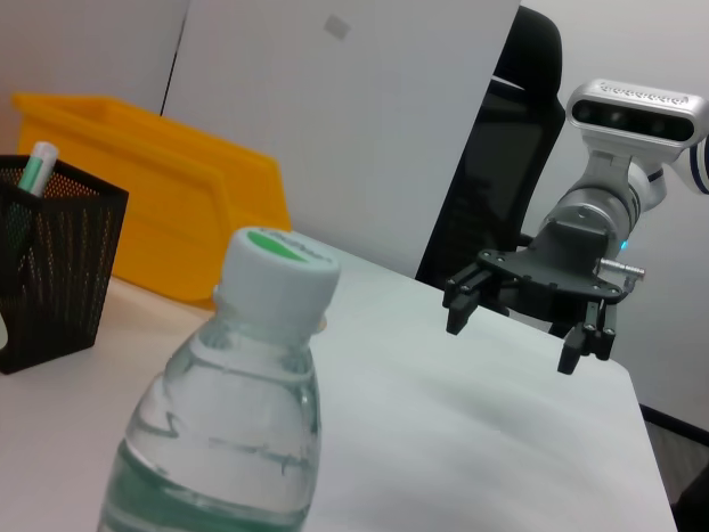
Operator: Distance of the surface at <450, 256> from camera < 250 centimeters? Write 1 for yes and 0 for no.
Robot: 1
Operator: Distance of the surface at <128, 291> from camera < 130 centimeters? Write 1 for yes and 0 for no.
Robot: 1
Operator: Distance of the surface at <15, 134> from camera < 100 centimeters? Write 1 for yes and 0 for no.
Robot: 1
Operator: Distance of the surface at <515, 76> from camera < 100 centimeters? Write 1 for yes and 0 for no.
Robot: 0
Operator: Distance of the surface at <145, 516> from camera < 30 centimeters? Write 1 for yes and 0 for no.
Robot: 1
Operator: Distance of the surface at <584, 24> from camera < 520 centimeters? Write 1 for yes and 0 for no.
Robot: 1
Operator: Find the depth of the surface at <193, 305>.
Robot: 58.0 centimeters
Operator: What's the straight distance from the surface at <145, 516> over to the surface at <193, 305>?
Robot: 39.4 centimeters
